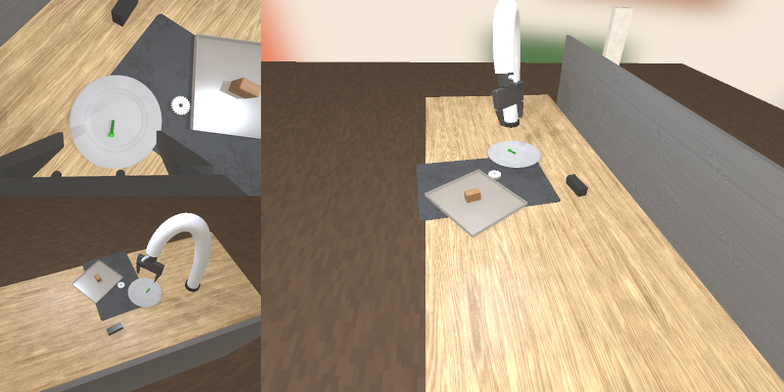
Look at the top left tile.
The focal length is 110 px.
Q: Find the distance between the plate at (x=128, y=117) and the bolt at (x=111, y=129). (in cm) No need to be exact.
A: 5 cm
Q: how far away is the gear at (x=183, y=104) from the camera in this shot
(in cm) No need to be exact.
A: 27 cm
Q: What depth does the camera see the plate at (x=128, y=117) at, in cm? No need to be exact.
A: 26 cm
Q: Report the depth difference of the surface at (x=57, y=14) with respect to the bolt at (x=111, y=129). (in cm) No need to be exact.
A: 5 cm
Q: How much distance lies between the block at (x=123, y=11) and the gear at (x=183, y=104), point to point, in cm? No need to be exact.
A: 27 cm
